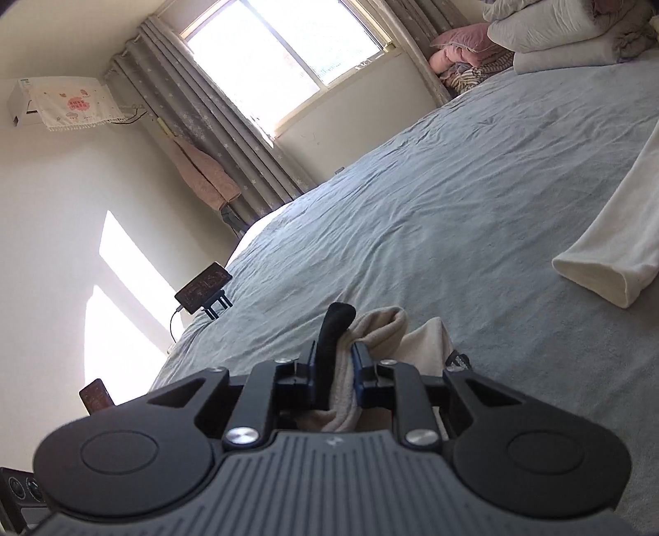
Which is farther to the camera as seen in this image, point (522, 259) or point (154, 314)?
point (154, 314)

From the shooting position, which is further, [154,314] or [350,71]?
[350,71]

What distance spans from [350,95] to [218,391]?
8.170ft

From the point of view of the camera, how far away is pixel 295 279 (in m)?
0.598

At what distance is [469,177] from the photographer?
458mm

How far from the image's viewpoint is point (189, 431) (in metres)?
0.053

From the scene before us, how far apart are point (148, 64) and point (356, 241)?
8.826 ft

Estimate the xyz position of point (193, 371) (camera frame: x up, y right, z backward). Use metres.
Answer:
(-0.199, -0.282, -0.557)

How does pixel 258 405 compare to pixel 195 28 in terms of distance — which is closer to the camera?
pixel 258 405

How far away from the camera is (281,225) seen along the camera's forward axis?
49.21 inches

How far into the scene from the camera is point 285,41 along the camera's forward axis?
78.51 inches

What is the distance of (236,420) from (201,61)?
284.4 centimetres

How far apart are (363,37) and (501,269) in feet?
8.653

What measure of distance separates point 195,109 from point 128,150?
0.633m

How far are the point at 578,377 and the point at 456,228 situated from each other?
260 mm

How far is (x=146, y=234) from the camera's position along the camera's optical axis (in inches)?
67.12

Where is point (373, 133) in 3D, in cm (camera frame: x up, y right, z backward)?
(110.7, 32.6, -223.1)

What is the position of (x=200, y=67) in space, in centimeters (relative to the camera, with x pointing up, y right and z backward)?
(163.1, -104.3, -185.0)

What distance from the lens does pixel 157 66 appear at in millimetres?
1851

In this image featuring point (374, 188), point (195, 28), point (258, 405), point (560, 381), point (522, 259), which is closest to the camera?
point (258, 405)

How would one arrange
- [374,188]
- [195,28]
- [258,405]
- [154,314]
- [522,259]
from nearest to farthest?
[258,405]
[522,259]
[374,188]
[154,314]
[195,28]

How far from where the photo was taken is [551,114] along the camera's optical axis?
17.04 inches

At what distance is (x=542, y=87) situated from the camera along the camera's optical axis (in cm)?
59.0
